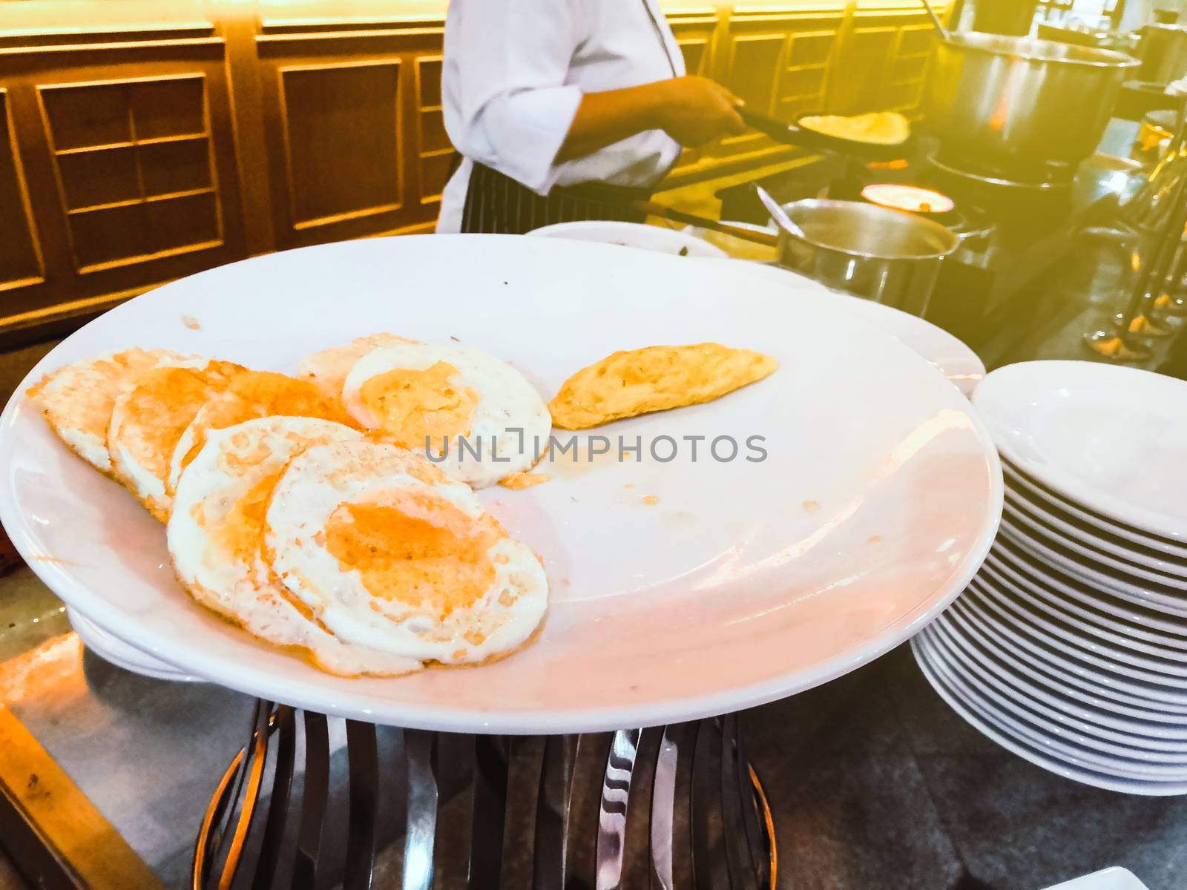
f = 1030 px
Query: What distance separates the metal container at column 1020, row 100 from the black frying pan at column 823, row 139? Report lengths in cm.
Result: 42 cm
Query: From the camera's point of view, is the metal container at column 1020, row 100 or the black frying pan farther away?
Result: the metal container
